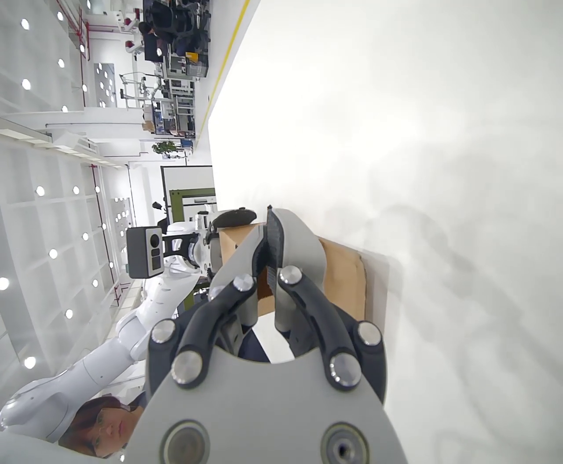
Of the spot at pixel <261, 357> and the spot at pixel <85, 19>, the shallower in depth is the spot at pixel <261, 357>.
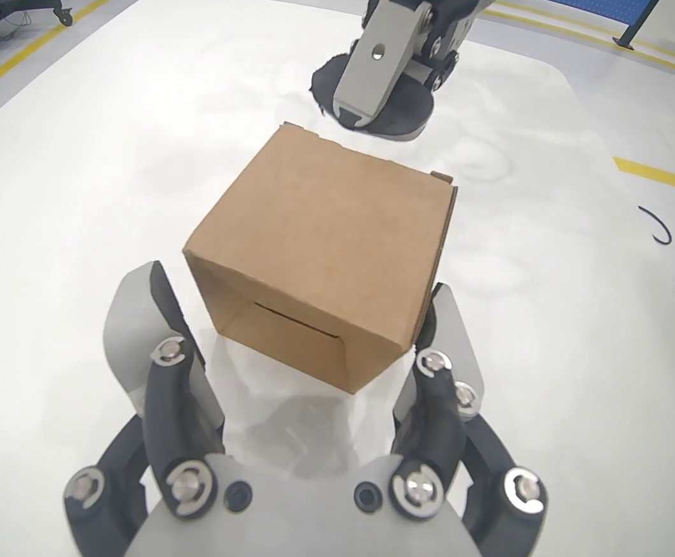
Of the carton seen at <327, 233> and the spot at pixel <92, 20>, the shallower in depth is the carton seen at <327, 233>.
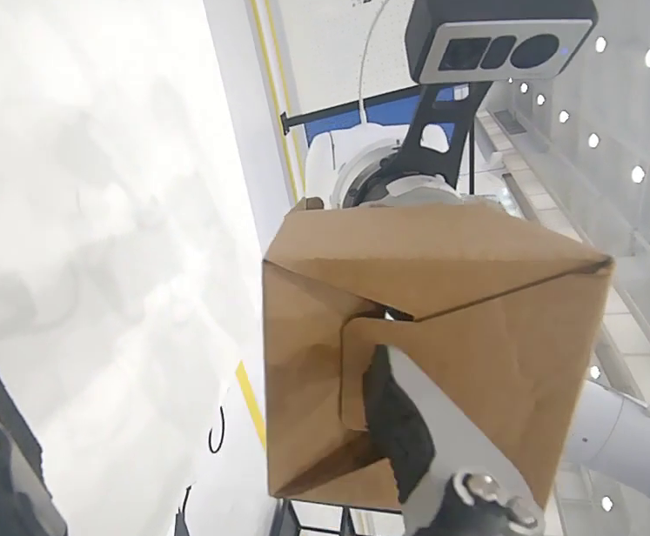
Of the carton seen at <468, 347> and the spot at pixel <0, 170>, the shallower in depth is the carton seen at <468, 347>.
